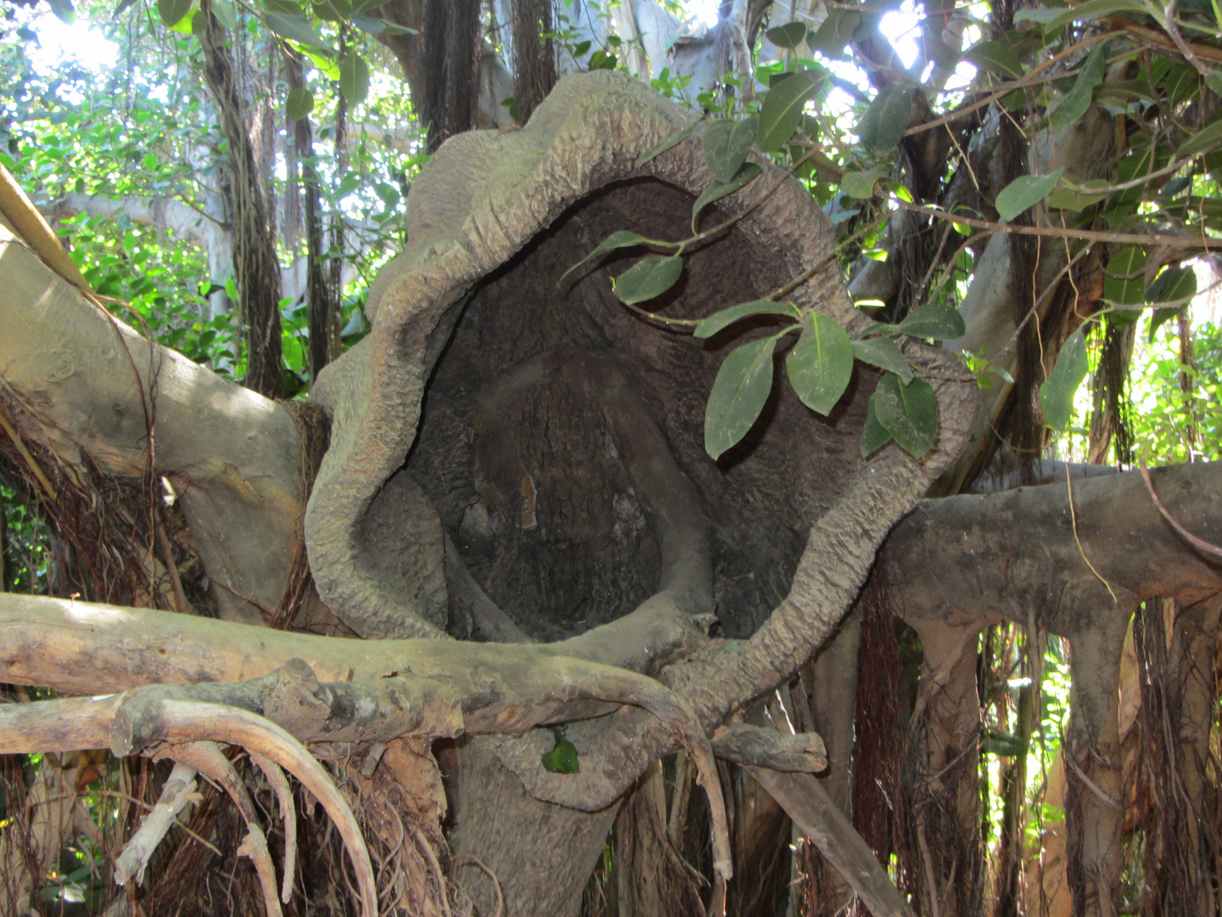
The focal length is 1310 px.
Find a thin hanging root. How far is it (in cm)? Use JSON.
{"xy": [285, 814], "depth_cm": 159.8}
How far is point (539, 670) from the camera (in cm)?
213.2
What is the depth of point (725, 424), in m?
1.829
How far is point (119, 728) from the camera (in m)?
1.518
